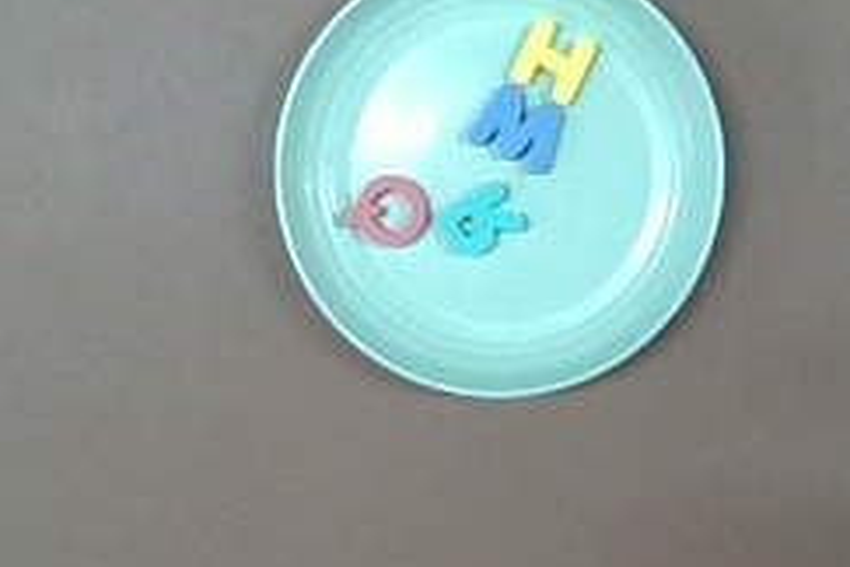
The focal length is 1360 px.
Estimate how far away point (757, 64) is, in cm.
61.9
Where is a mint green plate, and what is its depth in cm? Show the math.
Location: (575, 292)
Edges: (278, 171), (722, 171)
Apparent span = 722 - 278 = 444 px
True span: about 19.9 cm
Depth = focal length * true span / apparent span = 1360 * 19.9 / 444 = 61.0 cm
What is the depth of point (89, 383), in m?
0.643
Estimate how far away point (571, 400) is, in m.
0.639
